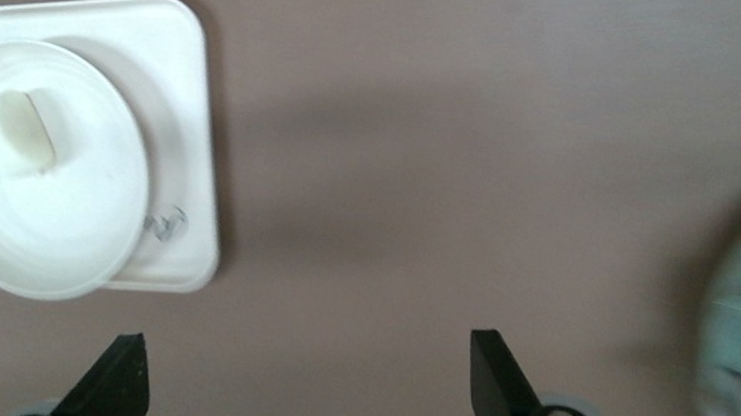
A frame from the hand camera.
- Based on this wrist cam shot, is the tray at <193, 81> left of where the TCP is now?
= Yes.
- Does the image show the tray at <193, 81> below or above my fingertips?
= Above.
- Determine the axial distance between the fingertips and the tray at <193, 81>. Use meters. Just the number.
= 0.241
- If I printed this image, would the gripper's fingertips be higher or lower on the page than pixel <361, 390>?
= Higher.
